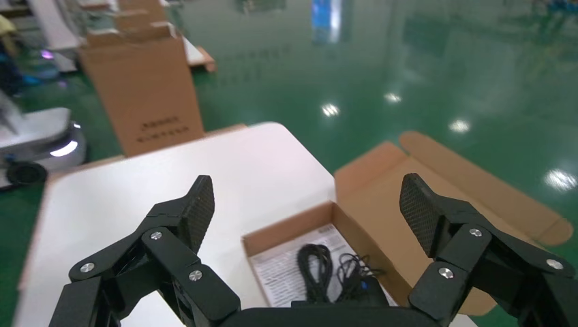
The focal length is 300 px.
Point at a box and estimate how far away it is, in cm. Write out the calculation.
Pixel: (133, 58)
Opposite edges: (95, 86), (186, 62)
Size in pixels = √((186 − 95)² + (86 − 62)²) = 94 px
Real size ≈ 41.7 cm
Depth = focal length × real size ÷ size in pixels = 300 × 41.7 ÷ 94 = 133.1 cm
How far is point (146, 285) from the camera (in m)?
0.099
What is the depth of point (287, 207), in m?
0.573
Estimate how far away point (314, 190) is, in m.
0.600
